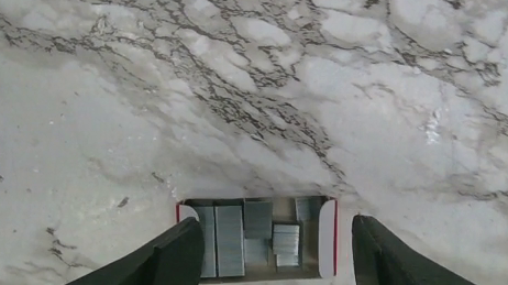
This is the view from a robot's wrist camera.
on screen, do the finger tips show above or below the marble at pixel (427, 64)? The finger tips appear below the marble at pixel (427, 64) in the camera image.
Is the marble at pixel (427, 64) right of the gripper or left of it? My answer: right.
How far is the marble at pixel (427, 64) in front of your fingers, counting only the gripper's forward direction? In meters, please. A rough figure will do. About 0.09 meters.
